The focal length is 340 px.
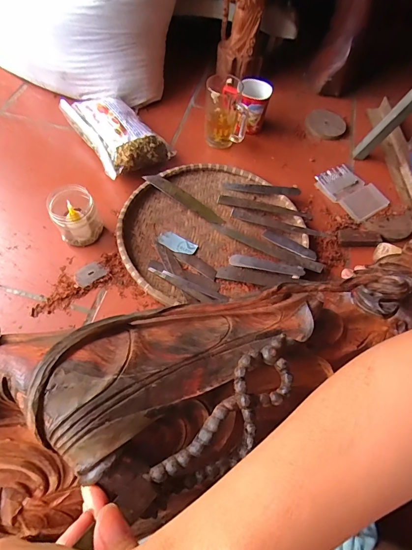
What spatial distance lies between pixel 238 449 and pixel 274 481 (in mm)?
84

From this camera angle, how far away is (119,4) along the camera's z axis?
699mm

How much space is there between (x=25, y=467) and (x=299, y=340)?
0.213 meters

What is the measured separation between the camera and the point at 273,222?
2.114ft

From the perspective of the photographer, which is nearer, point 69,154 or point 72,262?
point 72,262

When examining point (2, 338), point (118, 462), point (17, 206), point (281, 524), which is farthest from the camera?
point (17, 206)

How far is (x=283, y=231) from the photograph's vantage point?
2.113 ft

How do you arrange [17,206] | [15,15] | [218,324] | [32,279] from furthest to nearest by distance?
[15,15]
[17,206]
[32,279]
[218,324]

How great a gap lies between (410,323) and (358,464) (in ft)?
0.718

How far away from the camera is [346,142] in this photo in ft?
2.658

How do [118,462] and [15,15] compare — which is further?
[15,15]

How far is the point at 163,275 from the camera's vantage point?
0.574 metres

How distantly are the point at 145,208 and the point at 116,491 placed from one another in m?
0.522

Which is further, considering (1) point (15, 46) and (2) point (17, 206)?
(1) point (15, 46)

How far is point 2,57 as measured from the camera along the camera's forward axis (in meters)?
0.829

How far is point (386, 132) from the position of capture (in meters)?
0.713

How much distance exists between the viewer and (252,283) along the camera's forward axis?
0.576 metres

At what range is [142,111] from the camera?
0.821 meters

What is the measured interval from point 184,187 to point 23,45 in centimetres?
49.1

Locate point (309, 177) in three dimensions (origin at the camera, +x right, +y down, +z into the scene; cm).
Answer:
(23.0, -21.5, 74.3)

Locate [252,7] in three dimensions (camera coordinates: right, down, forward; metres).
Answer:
(0.106, -0.610, 0.767)

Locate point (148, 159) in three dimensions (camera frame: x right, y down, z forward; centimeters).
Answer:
(-11.7, -23.4, 68.1)
